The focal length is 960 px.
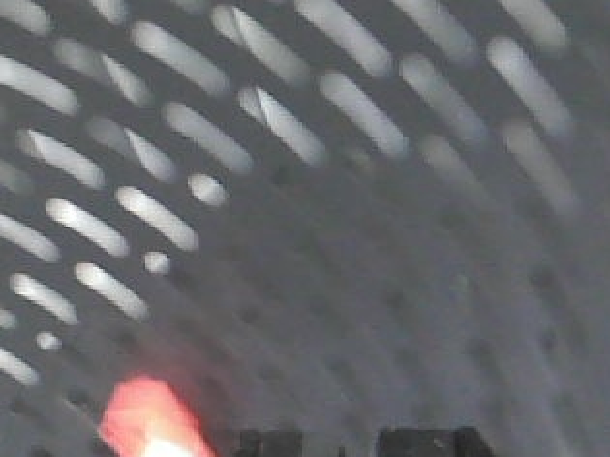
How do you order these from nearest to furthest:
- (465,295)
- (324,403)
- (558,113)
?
1. (558,113)
2. (465,295)
3. (324,403)

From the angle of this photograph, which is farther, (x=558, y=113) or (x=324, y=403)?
(x=324, y=403)

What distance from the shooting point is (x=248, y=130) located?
0.194 m

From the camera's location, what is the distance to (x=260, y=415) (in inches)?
8.92

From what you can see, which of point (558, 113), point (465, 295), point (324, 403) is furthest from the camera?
point (324, 403)

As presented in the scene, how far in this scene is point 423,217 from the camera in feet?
0.638

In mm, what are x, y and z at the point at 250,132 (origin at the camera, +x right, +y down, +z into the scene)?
(-11, -19, 194)

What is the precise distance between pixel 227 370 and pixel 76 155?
0.060 metres

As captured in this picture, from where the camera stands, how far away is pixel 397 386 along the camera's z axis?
21.4 cm

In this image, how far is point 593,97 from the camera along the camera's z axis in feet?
0.578

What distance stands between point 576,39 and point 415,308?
6.6 centimetres

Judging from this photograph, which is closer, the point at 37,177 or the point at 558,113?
the point at 558,113

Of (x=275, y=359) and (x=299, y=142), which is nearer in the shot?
(x=299, y=142)

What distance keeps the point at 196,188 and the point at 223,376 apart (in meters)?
0.048

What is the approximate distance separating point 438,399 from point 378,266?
0.036 meters

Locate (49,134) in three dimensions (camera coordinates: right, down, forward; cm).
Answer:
(-5.4, -2.0, 20.5)

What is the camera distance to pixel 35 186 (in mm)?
211

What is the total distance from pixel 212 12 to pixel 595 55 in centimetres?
7.3

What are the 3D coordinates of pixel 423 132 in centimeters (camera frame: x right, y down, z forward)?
(2.3, -1.9, 18.6)

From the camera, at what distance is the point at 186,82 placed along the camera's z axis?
0.193 m

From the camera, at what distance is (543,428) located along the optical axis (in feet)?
0.691

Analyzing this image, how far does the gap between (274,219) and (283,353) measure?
0.034 m

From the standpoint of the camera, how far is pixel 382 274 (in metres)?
0.202
